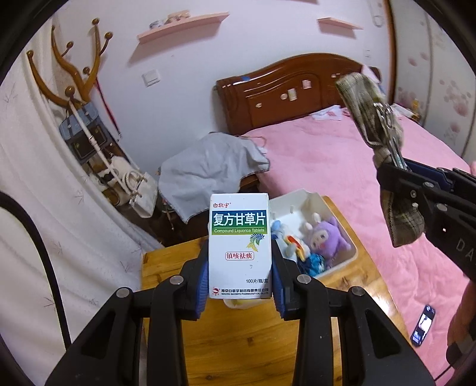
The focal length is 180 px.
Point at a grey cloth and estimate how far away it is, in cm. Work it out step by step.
Position in the image: (208, 169)
Endpoints: (164, 199), (254, 142)
Apparent size = √((254 - 164)² + (199 - 142)²) = 107 px
Actual size ≈ 53.4 cm
Distance from the camera = focal length · actual size / apparent size = 180 · 53.4 / 107 = 89.8 cm
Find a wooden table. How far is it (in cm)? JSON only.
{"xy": [238, 335], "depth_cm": 33.9}
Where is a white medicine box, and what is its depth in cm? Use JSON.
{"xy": [239, 245], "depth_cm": 9.8}
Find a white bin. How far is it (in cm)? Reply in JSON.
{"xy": [315, 202], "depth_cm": 49.0}
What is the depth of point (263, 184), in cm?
90.4
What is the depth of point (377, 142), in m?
0.101
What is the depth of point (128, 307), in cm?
5.5
